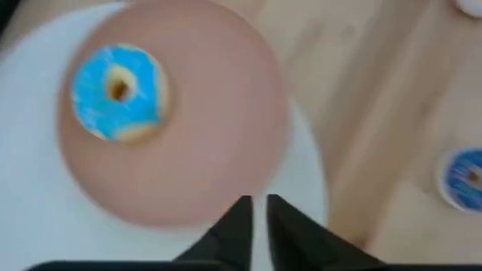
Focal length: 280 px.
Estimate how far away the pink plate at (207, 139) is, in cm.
23.4
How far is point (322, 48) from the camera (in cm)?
24.3
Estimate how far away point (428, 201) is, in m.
0.223
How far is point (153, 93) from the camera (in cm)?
21.9
